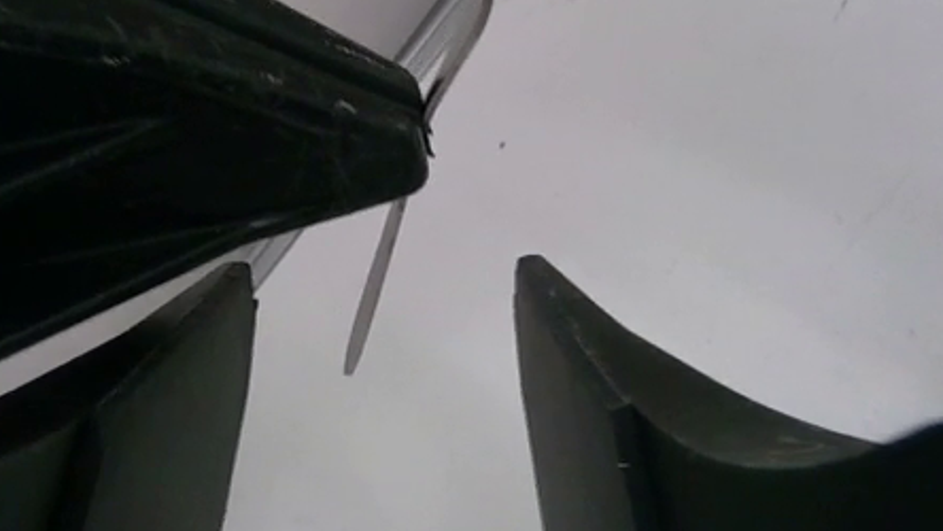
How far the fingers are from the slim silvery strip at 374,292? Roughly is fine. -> 41 cm
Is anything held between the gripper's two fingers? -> No, nothing
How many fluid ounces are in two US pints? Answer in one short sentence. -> There are 32 US fluid ounces in two US pints.
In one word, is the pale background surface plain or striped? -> Plain
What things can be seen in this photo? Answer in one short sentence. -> There is a black tapered object, some thin silvery strips, two dark gripper fingers and a pale surface.
